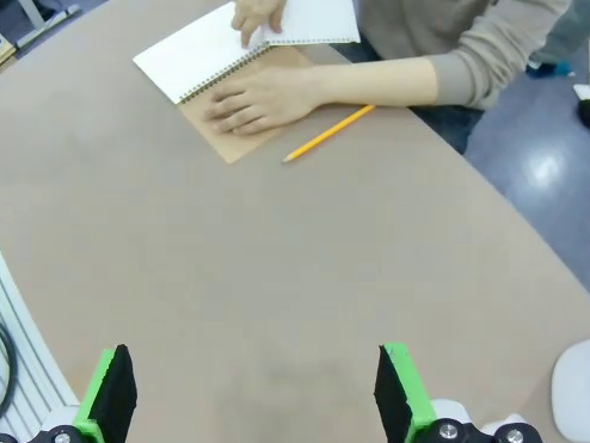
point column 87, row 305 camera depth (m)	0.499
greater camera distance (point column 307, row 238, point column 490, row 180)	point column 490, row 180
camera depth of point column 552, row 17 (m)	0.522
